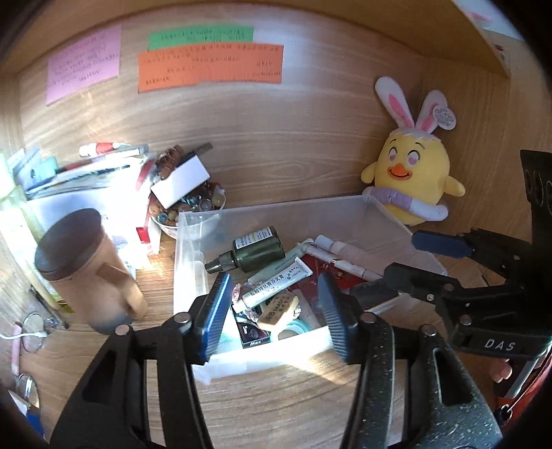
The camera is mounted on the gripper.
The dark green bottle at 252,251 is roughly 39 mm across.
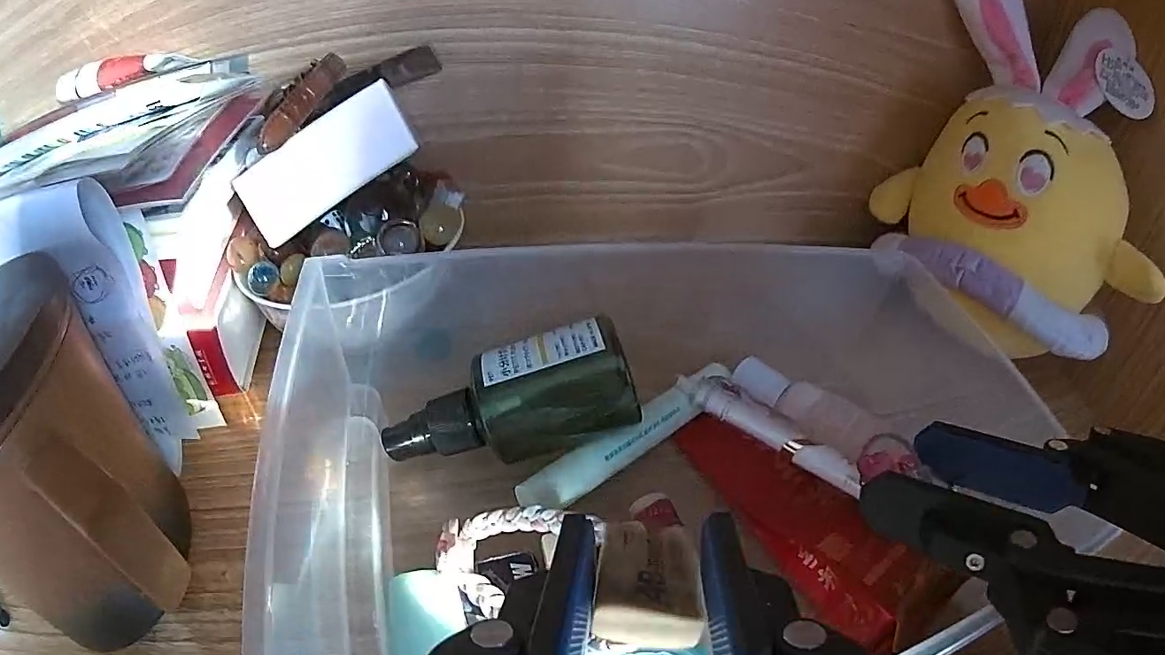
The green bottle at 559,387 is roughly 39 mm across.
